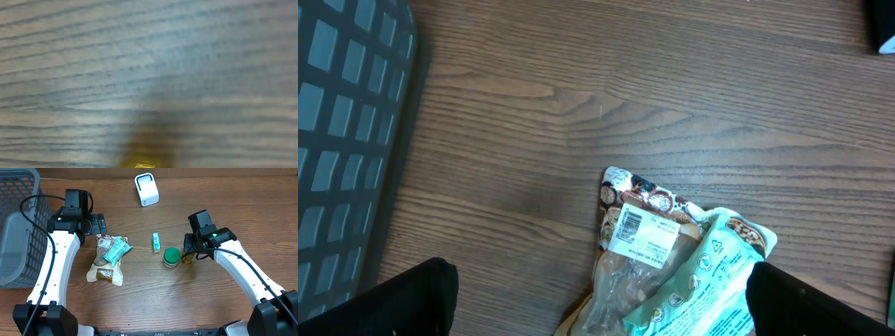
### camera to pixel (154, 48) distance pls
[1] 2.8 in [2] 4.8 in [3] 8.2 in
[3] 8.2 in

### How far into the scene is pixel (123, 12), counting from the camera?
[1] 33.5 in [2] 8.3 in [3] 16.7 in
[2] 8.3 in

### Camera-to-pixel (268, 73) range?
[1] 30.7 in [2] 8.1 in [3] 19.7 in [4] 12.7 in
[2] 8.1 in

